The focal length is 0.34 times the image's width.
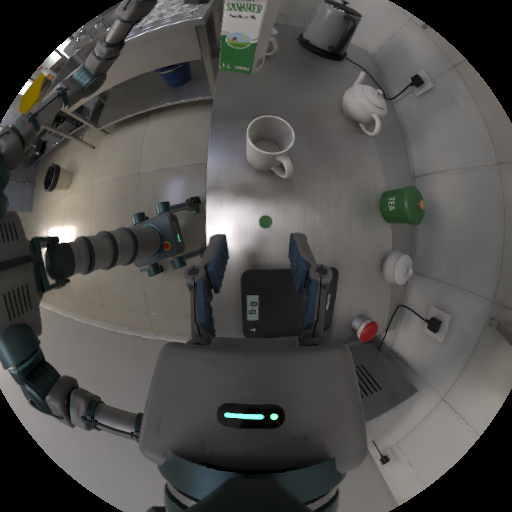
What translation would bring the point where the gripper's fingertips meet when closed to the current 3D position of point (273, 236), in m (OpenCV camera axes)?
(0.034, -0.039, 0.219)

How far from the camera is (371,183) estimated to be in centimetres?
35.0

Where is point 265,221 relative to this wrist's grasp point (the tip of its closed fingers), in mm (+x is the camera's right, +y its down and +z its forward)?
(17, -67, 202)

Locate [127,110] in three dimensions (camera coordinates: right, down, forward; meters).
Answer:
(-1.075, -1.217, 0.791)

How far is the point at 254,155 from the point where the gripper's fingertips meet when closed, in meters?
0.213

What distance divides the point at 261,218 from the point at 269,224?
0.065 feet

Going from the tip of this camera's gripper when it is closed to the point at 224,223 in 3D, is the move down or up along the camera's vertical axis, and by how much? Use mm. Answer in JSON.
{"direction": "up", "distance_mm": 65}

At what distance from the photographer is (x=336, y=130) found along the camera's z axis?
321 mm

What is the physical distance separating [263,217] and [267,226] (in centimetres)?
2.0

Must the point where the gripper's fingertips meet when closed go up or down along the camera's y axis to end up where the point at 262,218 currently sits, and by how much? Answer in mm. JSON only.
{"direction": "up", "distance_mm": 73}

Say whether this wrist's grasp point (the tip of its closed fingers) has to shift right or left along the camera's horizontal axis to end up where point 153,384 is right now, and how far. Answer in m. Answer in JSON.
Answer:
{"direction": "left", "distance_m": 0.035}

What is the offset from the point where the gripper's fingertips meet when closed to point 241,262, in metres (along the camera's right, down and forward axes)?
(-0.032, 0.015, 0.223)

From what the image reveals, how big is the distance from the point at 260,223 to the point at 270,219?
0.021 m

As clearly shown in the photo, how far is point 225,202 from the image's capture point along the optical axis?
13.27 inches

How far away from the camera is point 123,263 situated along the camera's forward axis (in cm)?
55.4

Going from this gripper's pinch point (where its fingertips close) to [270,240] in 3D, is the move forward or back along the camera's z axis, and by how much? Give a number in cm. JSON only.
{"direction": "forward", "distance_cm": 22.0}

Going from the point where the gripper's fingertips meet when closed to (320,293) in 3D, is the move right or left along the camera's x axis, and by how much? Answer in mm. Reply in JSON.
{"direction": "right", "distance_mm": 33}

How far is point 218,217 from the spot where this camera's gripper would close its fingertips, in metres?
0.232

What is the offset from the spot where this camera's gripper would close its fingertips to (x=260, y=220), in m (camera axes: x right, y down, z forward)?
(0.007, -0.069, 0.201)

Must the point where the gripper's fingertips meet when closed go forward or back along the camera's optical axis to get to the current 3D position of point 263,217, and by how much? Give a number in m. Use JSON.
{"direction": "forward", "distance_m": 0.200}
